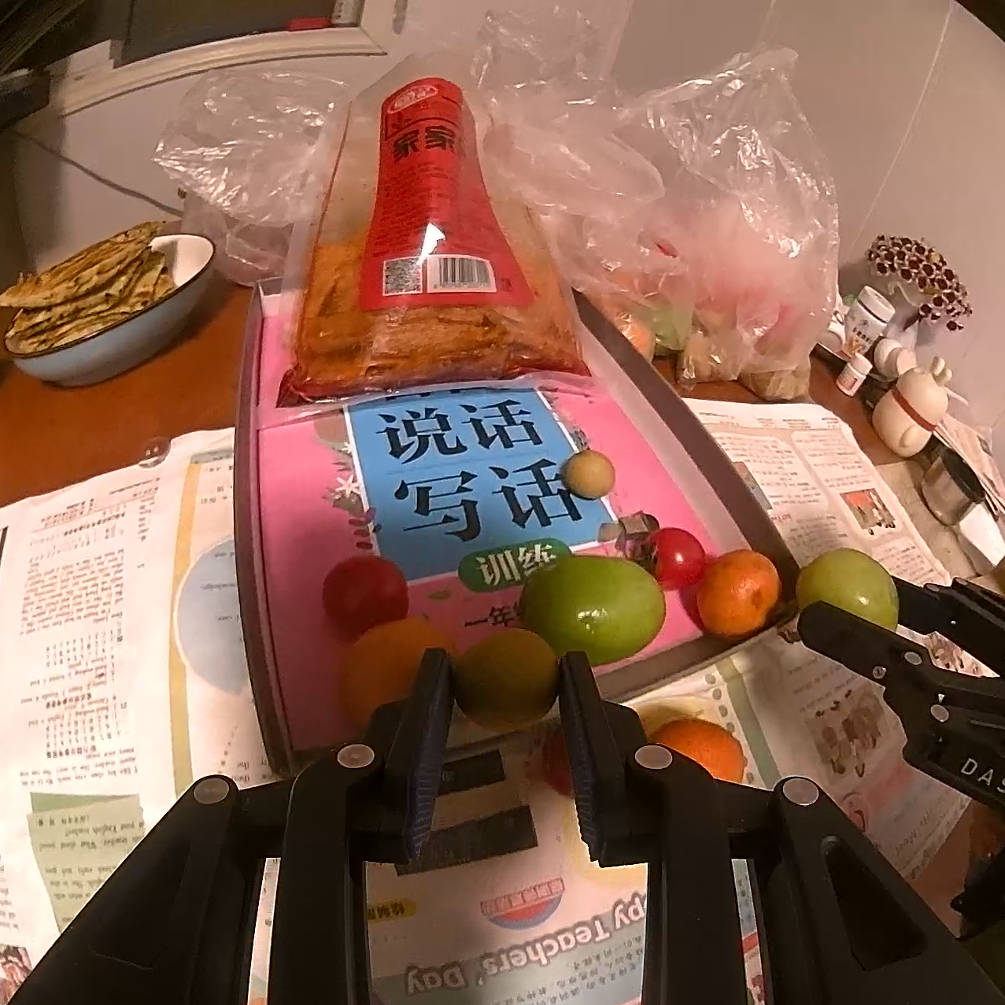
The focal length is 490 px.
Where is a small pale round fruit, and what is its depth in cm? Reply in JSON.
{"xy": [588, 473], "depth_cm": 22.3}
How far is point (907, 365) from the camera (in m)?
0.405
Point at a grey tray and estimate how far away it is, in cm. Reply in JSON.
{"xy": [249, 504], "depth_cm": 17.9}
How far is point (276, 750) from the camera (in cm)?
12.0
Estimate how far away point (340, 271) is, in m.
0.231
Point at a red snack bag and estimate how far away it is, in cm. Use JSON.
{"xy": [434, 260], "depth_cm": 21.8}
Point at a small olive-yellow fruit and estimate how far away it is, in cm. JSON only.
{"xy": [507, 678], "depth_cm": 11.1}
